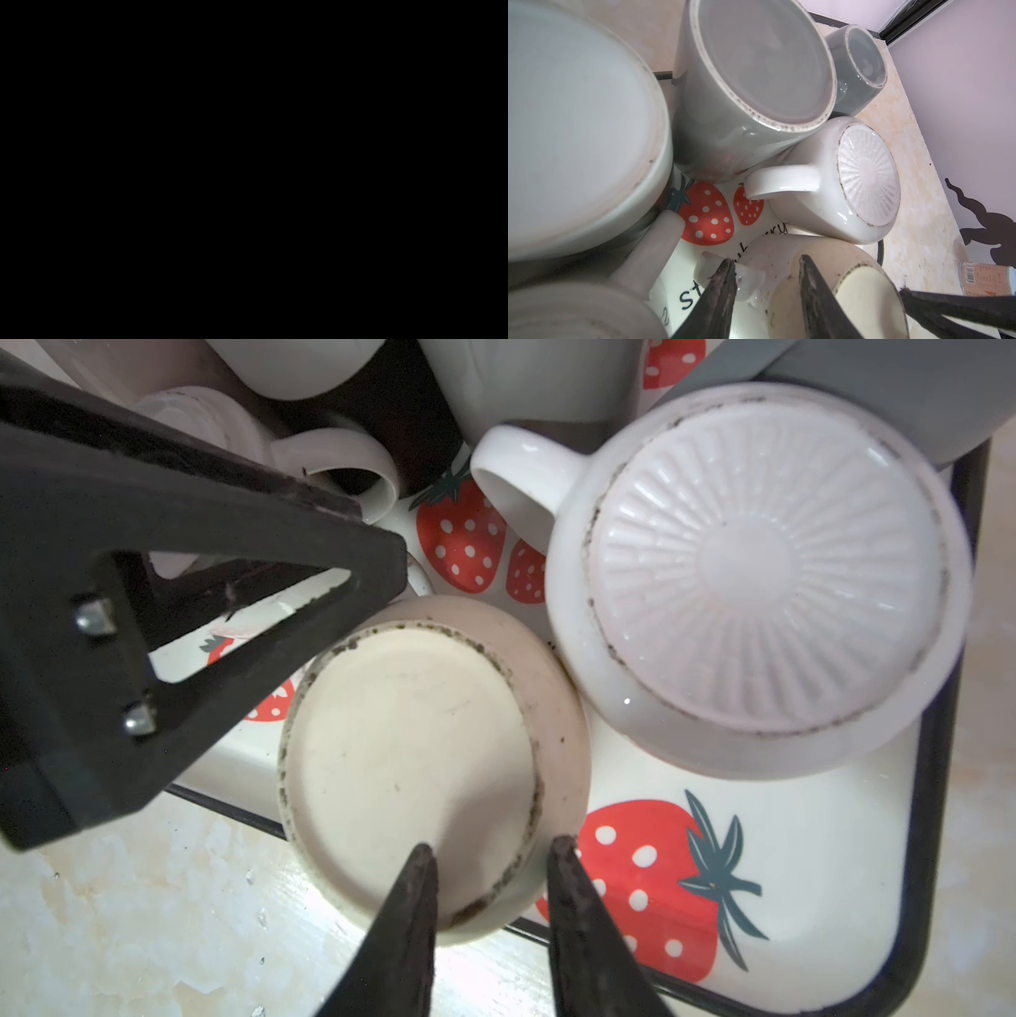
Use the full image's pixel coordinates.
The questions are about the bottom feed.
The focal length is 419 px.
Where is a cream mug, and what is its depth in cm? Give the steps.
Pixel: (414, 762)
Endpoints: (338, 644), (532, 904)
Apparent span = √((532 - 338)² + (904 - 644)²) = 324 px
Actual span ≈ 7.5 cm
Depth = focal length × actual span / apparent span = 419 × 7.5 / 324 = 9.7 cm
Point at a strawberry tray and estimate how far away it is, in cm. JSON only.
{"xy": [827, 852], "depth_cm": 15.8}
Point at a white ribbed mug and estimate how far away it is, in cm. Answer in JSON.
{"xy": [762, 561], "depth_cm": 9.4}
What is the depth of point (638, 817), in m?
0.173
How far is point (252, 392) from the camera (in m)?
0.159
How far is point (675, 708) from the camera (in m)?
0.095
